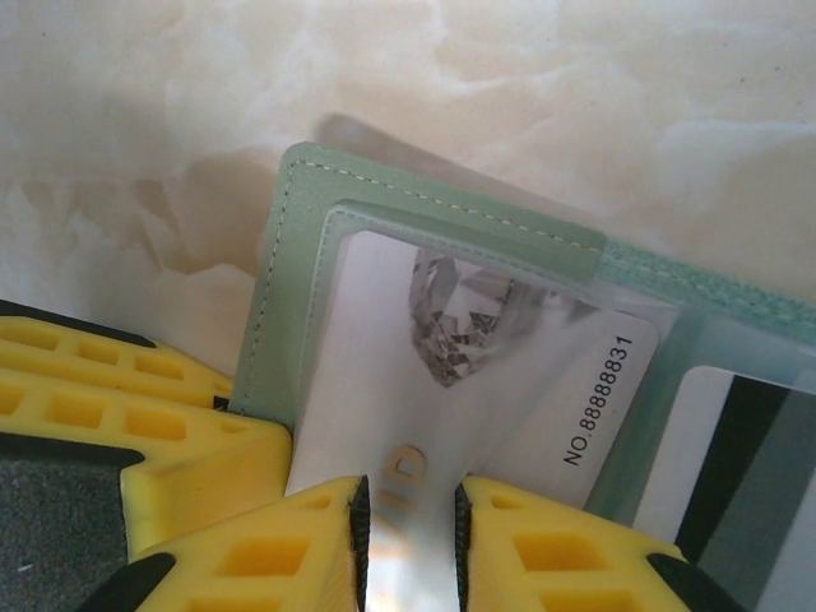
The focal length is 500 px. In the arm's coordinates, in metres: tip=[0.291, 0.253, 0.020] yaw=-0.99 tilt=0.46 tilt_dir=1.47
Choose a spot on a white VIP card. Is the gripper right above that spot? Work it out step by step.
White VIP card: pixel (457, 369)
Where the gripper would land: (416, 493)
Offset right in the picture ≈ 0.007 m
Offset up in the picture ≈ 0.025 m
Picture right, in the arm's axes = (cos(yaw), sin(yaw)) = (cos(-0.99), sin(-0.99)) = (0.549, -0.836)
Picture up, in the arm's axes = (-sin(yaw), cos(yaw)) = (0.836, 0.549)
Move = offset right × picture right + offset up × picture up = 0.007 × (0.549, -0.836) + 0.025 × (0.836, 0.549) = (0.025, 0.008) m
Target = tip + move = (0.291, 0.253) + (0.025, 0.008) = (0.316, 0.261) m
Distance to move = √(0.025² + 0.008²) = 0.026 m
Lined up (within 0.02 m)? 0.026 ≥ 0.02, so no
